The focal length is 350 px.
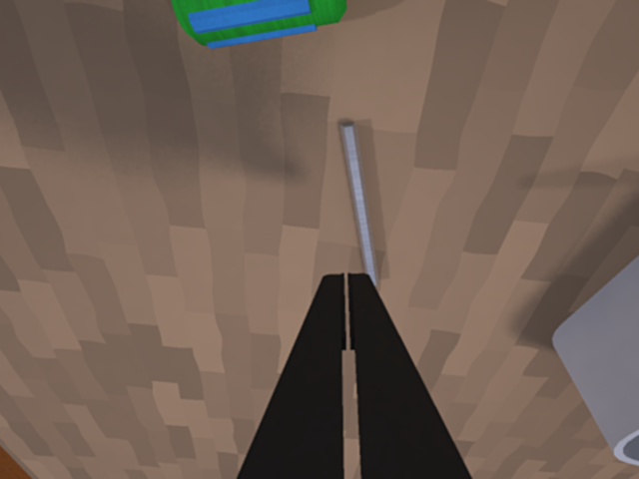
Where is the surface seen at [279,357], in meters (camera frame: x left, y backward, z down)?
(0.024, -0.223, 0.075)

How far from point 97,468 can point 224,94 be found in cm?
37.4

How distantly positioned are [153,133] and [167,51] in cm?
3.2

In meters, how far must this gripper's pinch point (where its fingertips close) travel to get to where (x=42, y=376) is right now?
0.256

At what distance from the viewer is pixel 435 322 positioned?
0.193 meters

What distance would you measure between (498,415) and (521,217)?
173 mm

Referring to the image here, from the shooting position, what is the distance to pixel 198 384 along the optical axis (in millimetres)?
248

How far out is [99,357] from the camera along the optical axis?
0.237 metres

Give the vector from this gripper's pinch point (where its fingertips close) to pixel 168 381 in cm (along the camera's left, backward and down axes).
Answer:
(11.0, -13.7, 8.5)

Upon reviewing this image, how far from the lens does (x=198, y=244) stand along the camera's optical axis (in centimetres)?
17.6

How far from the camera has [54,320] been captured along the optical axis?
219mm

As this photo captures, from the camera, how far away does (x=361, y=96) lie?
128mm

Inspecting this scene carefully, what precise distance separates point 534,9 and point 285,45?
83 millimetres

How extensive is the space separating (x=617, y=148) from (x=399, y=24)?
0.099 metres

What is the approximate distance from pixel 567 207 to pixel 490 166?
4.3 cm

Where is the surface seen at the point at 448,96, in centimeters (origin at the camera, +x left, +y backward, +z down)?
(-4.8, -12.4, -5.3)

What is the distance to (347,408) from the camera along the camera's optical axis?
0.827 ft

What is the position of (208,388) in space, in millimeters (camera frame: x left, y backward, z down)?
(76, -250, 104)

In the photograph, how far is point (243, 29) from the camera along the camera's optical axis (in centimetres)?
10.5

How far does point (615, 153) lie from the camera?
0.129 m
